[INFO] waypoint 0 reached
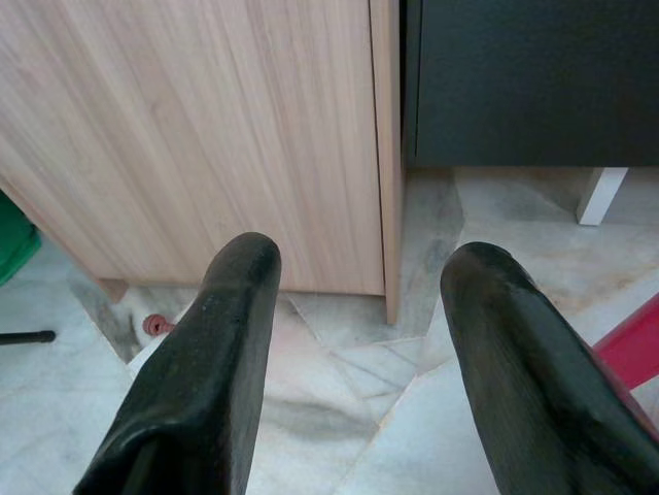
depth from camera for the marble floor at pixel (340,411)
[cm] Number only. 66.9
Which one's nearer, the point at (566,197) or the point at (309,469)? point at (309,469)
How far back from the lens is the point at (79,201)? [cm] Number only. 63.5
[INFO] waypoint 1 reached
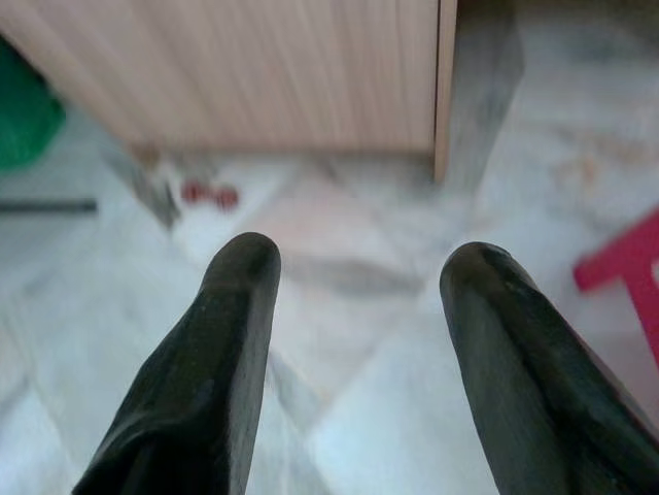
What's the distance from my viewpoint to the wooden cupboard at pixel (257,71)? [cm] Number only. 55.1
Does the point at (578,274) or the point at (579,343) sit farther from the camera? point at (578,274)
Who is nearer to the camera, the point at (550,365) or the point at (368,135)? point at (550,365)
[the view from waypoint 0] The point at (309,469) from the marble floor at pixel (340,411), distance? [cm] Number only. 9.5
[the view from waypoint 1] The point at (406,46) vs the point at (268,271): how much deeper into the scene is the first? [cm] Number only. 37.6
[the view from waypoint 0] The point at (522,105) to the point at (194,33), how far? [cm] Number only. 44.0
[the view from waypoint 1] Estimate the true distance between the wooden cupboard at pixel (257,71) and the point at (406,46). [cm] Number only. 19.8
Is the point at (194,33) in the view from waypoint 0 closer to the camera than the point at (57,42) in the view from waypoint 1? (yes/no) yes
